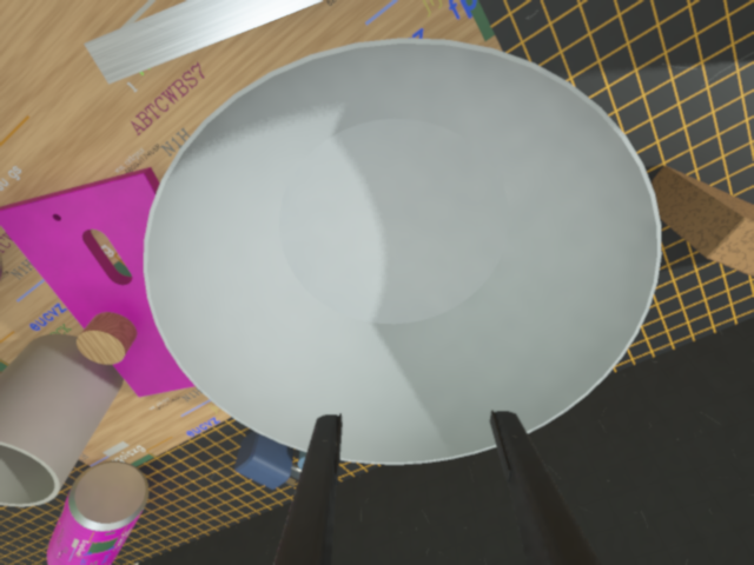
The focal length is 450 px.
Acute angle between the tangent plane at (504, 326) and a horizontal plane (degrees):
52
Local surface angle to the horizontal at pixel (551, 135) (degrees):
59
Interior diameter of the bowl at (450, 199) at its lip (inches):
9.8
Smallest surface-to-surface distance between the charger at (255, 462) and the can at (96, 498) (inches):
4.1
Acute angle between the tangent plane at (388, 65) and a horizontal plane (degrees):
61
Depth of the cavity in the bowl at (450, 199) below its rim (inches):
3.4
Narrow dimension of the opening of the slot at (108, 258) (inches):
0.7
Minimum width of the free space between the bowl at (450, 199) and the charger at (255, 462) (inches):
4.8
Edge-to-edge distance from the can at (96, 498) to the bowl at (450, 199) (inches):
9.2
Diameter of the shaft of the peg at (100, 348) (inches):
1.3
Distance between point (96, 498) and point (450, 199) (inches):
16.1
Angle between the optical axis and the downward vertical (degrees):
34
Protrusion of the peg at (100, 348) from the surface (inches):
0.8
